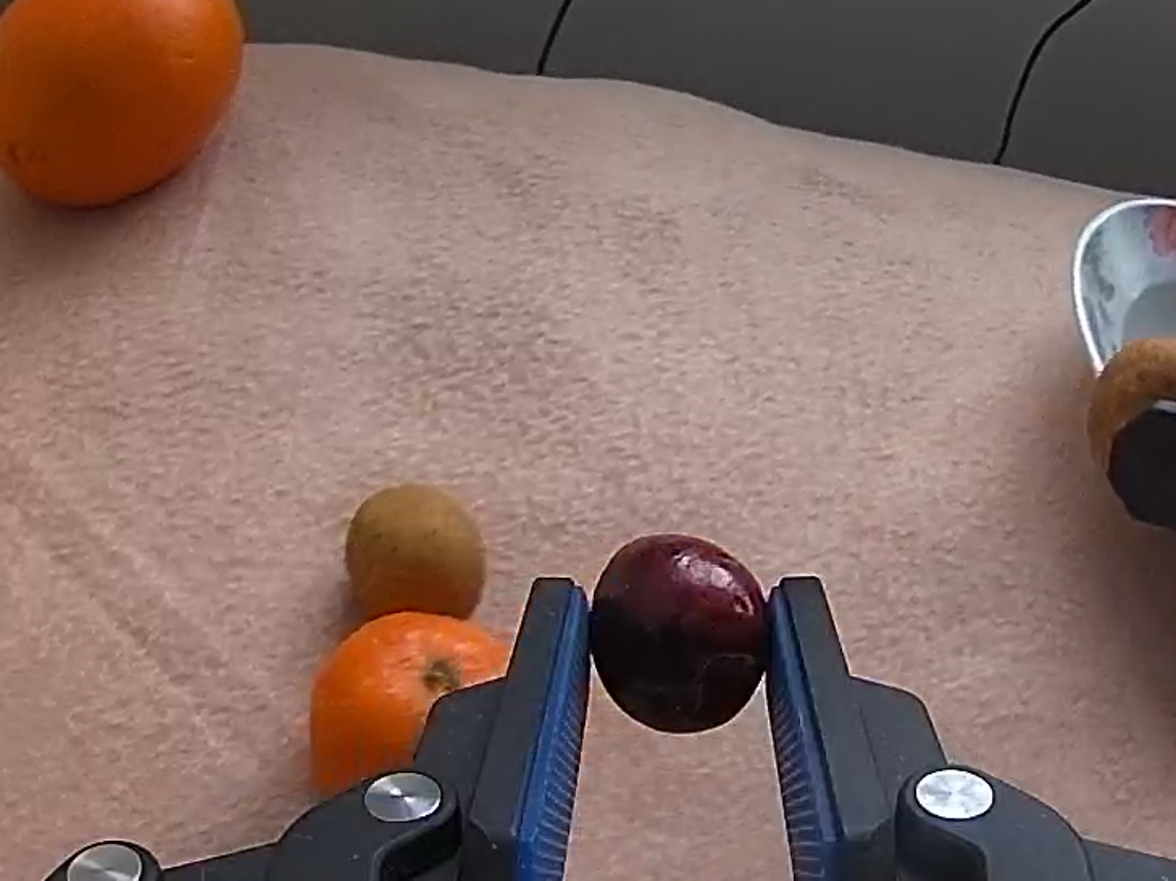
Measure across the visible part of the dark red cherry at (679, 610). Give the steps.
Physical span ≈ 2.4 cm
Endpoints: (679, 534), (679, 734)
Span in pixels = 734 - 534 = 200 px
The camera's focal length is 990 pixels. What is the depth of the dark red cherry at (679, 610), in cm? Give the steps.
Distance from the camera = focal length · physical span / span in pixels = 990 · 2.4 / 200 = 11.9 cm
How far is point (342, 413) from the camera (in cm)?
19.8
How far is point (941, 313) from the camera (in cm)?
27.3
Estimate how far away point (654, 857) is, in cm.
15.0
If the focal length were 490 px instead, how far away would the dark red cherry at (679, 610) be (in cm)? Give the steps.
Distance from the camera = focal length · physical span / span in pixels = 490 · 2.4 / 200 = 5.9 cm
